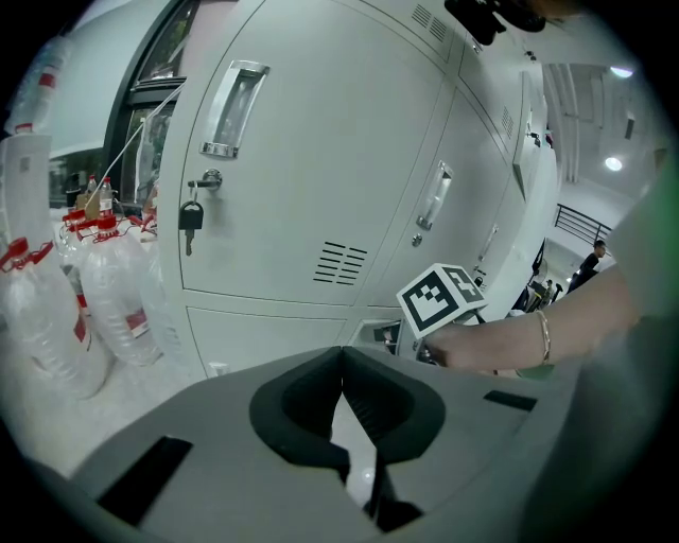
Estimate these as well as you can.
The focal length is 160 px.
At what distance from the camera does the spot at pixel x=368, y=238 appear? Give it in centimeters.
around 23.3cm
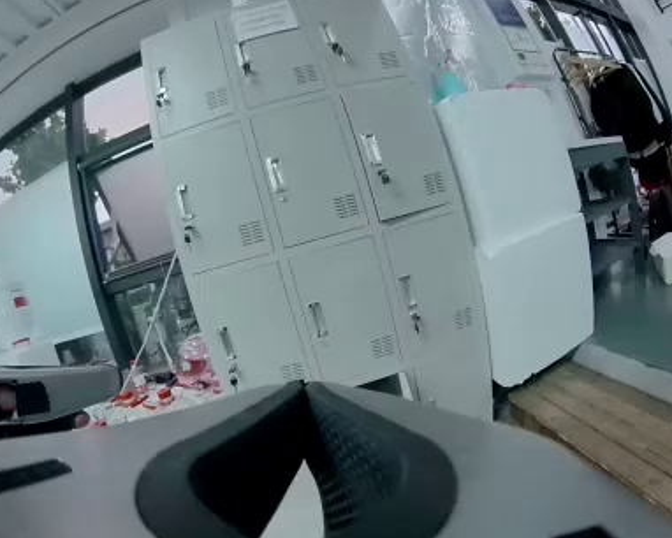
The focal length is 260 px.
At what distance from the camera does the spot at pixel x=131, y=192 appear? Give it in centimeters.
around 149.0cm
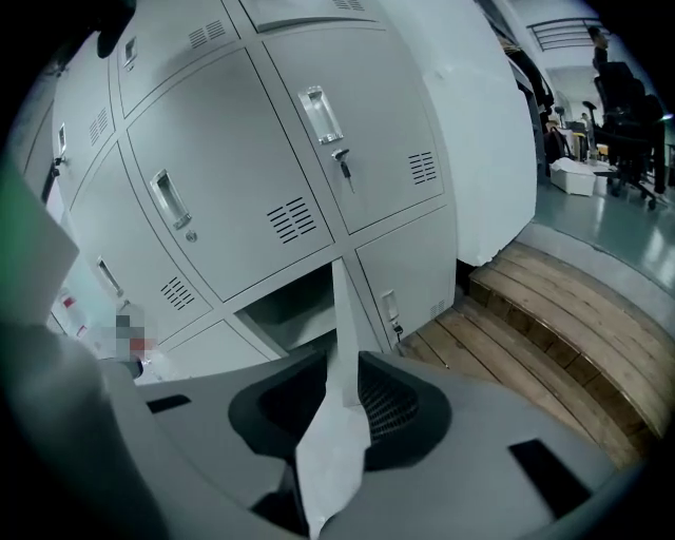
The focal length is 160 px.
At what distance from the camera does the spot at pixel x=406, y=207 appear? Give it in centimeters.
around 32.7cm
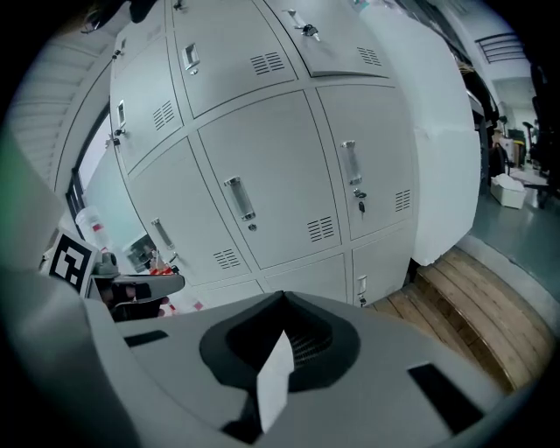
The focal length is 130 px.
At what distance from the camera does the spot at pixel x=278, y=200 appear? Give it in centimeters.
around 34.1cm
